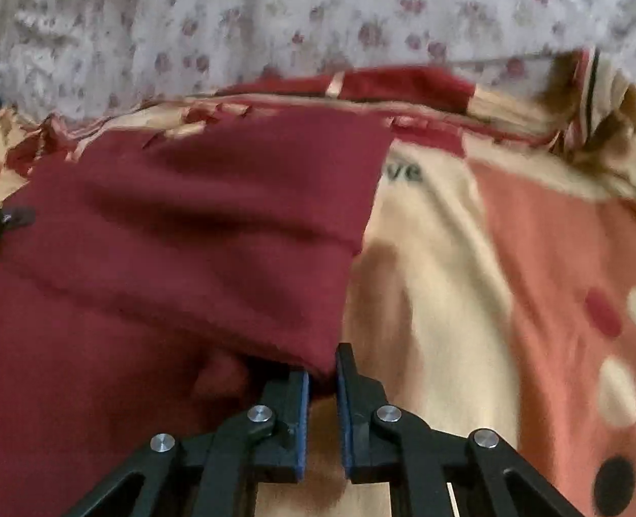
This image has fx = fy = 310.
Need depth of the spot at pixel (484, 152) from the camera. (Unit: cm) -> 23.3 centimeters
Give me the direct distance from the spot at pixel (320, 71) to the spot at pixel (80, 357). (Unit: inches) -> 12.5 inches
